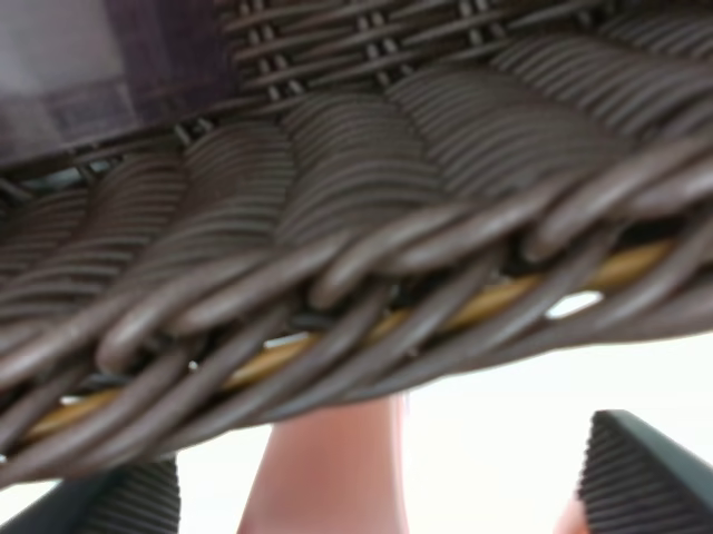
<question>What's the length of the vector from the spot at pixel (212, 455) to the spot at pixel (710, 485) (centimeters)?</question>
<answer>15.1 cm.</answer>
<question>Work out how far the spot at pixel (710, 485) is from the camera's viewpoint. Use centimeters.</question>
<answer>8.6 cm.</answer>
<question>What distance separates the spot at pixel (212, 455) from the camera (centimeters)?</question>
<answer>20.5 cm.</answer>
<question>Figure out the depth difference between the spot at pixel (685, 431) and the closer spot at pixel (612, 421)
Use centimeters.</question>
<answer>8.1 cm.</answer>
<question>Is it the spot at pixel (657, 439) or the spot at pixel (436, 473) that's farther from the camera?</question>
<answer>The spot at pixel (436, 473).</answer>
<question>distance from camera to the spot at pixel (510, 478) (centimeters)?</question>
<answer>19.8 cm.</answer>
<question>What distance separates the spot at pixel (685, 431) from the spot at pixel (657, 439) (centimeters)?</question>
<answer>10.3 cm.</answer>
